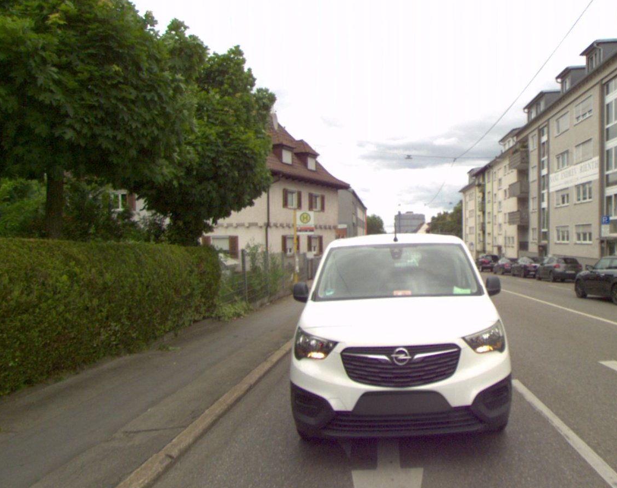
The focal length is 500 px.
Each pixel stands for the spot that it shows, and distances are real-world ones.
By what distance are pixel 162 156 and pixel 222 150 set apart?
2.54m

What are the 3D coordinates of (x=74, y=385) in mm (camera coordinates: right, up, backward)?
(-2706, -1728, -6704)

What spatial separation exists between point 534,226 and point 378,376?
43354 mm

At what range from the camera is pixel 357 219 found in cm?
6300

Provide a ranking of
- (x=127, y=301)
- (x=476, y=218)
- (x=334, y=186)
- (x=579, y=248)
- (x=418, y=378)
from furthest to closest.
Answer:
(x=476, y=218), (x=334, y=186), (x=579, y=248), (x=127, y=301), (x=418, y=378)

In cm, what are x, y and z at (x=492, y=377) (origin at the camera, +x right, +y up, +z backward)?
(137, -98, -346)

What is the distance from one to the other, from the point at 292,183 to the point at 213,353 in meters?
24.4

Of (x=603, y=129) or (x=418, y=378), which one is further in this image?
(x=603, y=129)

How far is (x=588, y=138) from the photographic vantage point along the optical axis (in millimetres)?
29874

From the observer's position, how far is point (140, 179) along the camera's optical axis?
22.9 ft

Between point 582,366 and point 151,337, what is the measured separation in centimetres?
652

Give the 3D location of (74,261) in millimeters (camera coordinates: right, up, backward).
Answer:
(-2664, -226, -6646)

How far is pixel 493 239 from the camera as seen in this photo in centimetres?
5953

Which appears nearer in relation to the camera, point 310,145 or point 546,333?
point 546,333

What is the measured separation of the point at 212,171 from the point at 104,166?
3.62 meters

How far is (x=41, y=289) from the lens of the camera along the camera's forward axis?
231 inches

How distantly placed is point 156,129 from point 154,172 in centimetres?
63

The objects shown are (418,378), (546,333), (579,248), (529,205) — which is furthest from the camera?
(529,205)

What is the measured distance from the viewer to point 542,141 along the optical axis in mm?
39842

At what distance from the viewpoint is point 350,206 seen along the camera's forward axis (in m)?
56.5

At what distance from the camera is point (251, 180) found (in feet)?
34.5

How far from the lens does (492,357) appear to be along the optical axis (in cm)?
365

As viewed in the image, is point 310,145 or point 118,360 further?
point 310,145
